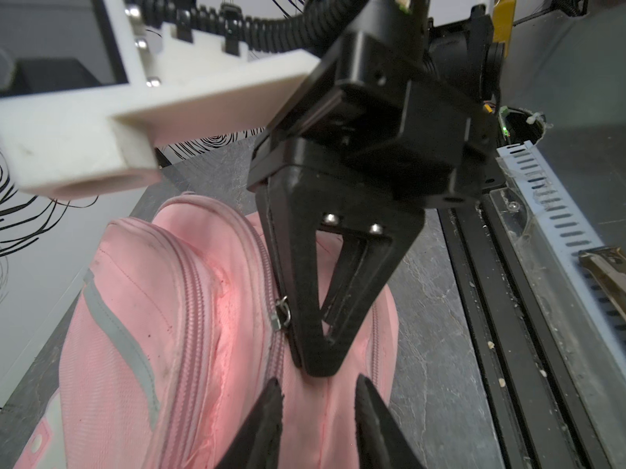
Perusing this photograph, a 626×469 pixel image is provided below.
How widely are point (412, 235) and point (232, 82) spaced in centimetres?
8.7

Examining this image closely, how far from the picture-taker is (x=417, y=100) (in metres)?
0.07

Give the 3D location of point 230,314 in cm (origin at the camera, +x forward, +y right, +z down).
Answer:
(11.8, -3.6, 3.3)

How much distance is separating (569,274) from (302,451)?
0.28 metres

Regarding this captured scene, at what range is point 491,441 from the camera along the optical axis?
196 mm

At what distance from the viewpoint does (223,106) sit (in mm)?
85

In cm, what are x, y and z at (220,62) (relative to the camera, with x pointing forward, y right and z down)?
(9.4, -3.2, -5.7)

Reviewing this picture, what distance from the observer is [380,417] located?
0.230 ft

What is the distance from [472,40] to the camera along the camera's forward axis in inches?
9.97

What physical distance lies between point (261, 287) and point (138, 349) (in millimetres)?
68

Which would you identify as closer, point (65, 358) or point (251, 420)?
point (251, 420)

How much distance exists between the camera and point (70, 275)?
59.1cm

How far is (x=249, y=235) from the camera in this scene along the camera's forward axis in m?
0.12

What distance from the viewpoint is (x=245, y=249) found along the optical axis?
122 mm

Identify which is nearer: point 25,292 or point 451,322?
point 451,322

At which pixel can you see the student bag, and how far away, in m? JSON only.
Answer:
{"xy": [130, 324], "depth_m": 0.133}

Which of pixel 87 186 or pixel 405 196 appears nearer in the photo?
pixel 87 186

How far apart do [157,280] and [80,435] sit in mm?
116
